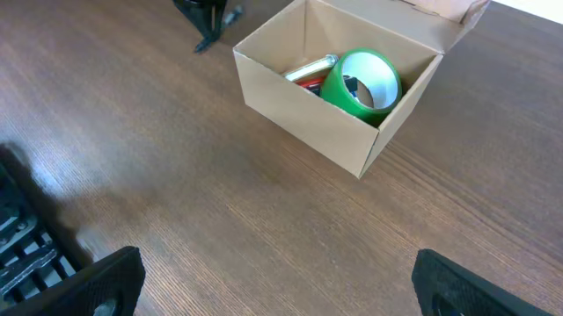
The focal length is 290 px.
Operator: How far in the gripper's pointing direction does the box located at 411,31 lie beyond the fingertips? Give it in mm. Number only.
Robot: 297
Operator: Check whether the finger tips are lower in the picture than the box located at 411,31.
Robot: Yes.
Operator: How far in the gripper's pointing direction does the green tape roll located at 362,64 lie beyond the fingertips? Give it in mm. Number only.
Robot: 313
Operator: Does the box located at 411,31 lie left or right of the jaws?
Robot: right
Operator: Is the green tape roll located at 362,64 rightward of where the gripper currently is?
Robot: Yes.
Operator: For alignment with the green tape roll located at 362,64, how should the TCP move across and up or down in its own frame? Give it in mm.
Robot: 106 to the right, 27 up
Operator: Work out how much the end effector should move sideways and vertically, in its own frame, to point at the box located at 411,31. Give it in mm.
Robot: 155 to the right, 68 up
